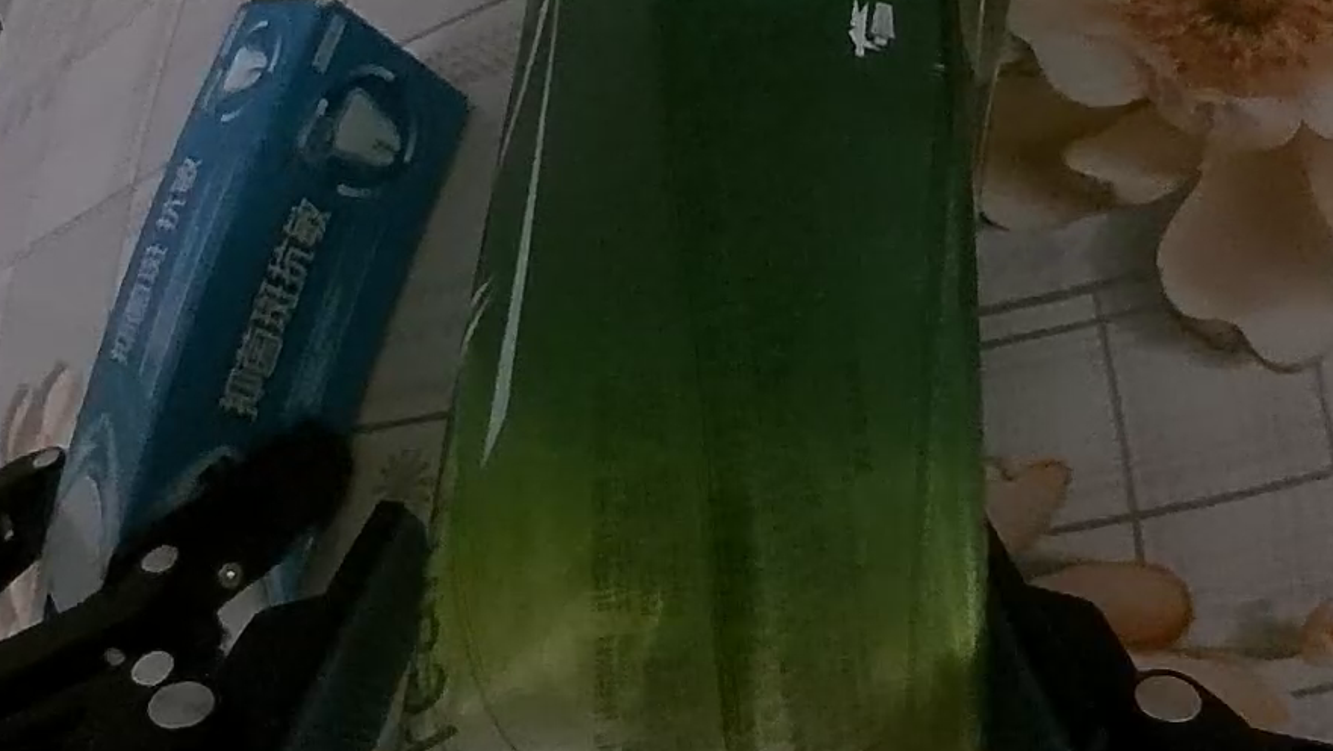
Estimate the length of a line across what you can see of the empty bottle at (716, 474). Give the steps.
Actual size ~ 5.7 cm
Opposite edges: (449, 423), (983, 526)
Size in the image = sqrt((983 - 449)**2 + (526 - 423)**2) = 544 px
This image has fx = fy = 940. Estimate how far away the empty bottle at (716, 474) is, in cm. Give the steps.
Distance from the camera = focal length * actual size / size in the image = 940 * 5.7 / 544 = 9.8 cm
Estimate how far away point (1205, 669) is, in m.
0.103
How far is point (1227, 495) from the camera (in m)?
0.109
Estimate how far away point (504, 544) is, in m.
0.090
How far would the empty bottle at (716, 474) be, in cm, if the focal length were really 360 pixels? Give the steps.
Distance from the camera = focal length * actual size / size in the image = 360 * 5.7 / 544 = 3.8 cm
